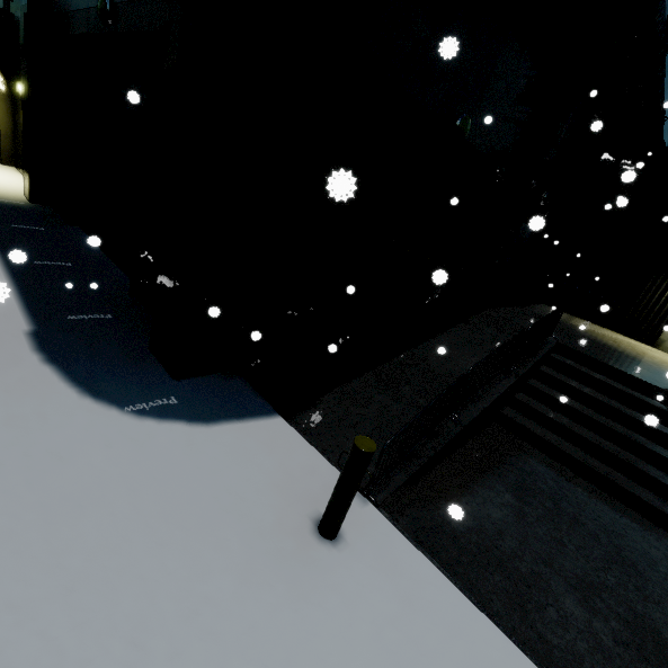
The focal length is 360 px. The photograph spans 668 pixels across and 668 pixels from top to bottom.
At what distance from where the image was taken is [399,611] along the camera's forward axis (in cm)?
317

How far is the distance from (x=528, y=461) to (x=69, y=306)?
326 inches

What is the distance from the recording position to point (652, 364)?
31.8 ft

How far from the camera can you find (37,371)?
441cm

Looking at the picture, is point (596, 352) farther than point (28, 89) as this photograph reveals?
No

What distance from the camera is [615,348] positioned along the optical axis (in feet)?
33.3

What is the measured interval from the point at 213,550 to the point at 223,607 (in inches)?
18.7

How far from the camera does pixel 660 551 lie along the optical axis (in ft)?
17.0

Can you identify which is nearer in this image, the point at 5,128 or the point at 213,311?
the point at 213,311

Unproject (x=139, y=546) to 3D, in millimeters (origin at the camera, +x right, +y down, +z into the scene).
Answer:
(-1628, 1774, 2955)

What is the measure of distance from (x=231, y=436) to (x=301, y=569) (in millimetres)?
1776

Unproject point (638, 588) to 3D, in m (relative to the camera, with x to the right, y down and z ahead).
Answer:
(3.64, 3.06, 4.42)

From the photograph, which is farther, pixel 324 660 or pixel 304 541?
pixel 304 541

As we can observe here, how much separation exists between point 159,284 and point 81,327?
165 centimetres

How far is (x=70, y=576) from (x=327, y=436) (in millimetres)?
3098

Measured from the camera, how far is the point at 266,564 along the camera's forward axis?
3157 millimetres

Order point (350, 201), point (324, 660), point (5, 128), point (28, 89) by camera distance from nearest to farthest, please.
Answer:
point (324, 660) → point (350, 201) → point (28, 89) → point (5, 128)

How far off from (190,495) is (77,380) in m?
2.30

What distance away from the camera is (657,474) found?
625cm

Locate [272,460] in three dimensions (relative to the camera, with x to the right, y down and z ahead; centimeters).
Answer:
(-75, 152, 431)

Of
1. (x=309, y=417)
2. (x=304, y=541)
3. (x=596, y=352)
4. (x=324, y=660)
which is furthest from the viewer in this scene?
(x=596, y=352)

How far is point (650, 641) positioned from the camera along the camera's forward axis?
3.80 metres

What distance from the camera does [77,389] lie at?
4.34m
